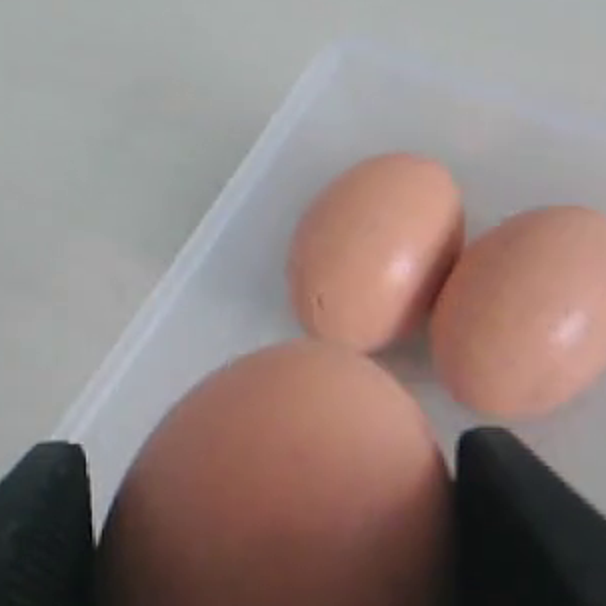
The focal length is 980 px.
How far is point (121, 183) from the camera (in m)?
0.333
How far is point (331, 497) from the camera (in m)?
0.100
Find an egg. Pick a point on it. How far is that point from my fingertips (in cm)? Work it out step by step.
Where the fingertips would meet: at (270, 511), depth ≈ 12.0 cm
Egg: at (275, 553), depth ≈ 9.7 cm
Ahead = object depth − fingertip depth = 9.7 − 12.0 = -2.3 cm
Right of the fingertips ≈ 0.0 cm
Down from the fingertips ≈ -0.2 cm
Total distance = √(ahead² + right² + down²) = √((-2.3)² + 0.0² + (-0.2)²) = 2.3 cm
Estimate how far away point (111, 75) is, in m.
0.357
